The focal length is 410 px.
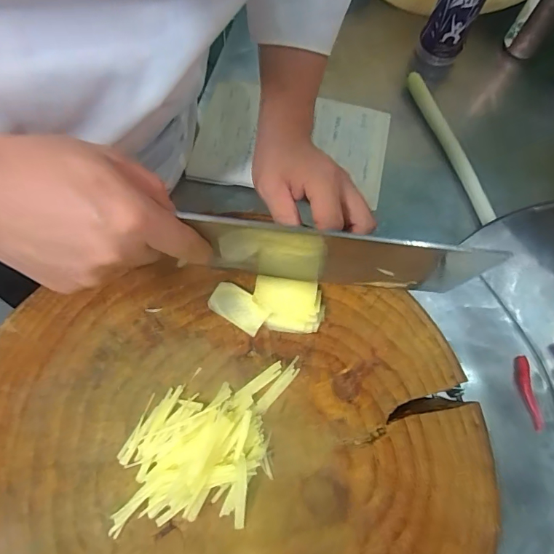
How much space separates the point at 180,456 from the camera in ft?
0.996

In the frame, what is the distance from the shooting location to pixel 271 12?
35.3 centimetres

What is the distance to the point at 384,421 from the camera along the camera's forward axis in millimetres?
335

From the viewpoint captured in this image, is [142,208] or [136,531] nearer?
[142,208]

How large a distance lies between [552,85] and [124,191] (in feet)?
2.365

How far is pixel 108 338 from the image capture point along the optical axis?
1.133 ft

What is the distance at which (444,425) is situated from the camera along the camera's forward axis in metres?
0.336

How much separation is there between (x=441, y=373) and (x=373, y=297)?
0.083 meters

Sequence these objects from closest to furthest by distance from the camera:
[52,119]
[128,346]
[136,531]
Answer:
[52,119], [136,531], [128,346]

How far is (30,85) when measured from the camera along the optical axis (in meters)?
0.240

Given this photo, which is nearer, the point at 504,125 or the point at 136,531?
the point at 136,531

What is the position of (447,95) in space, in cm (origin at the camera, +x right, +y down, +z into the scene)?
(28.7, -30.9, 68.7)

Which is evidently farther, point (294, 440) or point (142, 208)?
point (294, 440)

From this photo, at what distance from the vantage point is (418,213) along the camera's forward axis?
0.573 meters

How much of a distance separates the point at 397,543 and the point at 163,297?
0.257 meters

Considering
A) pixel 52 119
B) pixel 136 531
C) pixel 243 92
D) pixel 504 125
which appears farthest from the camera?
pixel 504 125

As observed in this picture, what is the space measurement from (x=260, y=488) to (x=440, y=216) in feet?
1.365

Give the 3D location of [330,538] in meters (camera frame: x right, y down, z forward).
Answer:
(0.038, 0.186, 0.307)

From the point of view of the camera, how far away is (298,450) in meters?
0.326

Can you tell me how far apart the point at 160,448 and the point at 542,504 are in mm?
390

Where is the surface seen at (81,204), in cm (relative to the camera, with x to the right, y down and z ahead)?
(-10.4, -3.9, 21.7)

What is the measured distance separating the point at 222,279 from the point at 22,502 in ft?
0.714

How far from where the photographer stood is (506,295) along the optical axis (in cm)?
50.1
